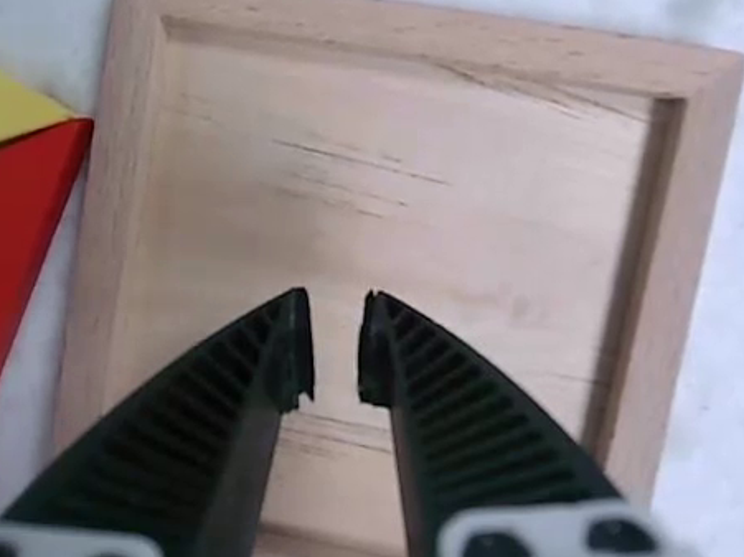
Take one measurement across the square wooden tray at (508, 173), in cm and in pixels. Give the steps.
Actual span ≈ 12.4 cm
Opposite edges: (78, 259), (680, 349)
Span in the image = √((680 - 78)² + (349 - 259)²) = 609 px
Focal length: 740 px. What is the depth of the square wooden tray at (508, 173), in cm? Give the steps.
Distance from the camera = focal length × actual span / span in the image = 740 × 12.4 / 609 = 15.1 cm
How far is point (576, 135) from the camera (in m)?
0.149
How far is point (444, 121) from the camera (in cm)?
15.1
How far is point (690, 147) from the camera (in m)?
0.148
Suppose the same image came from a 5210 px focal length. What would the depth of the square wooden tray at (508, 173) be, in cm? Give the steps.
Distance from the camera = focal length × actual span / span in the image = 5210 × 12.4 / 609 = 106.1 cm
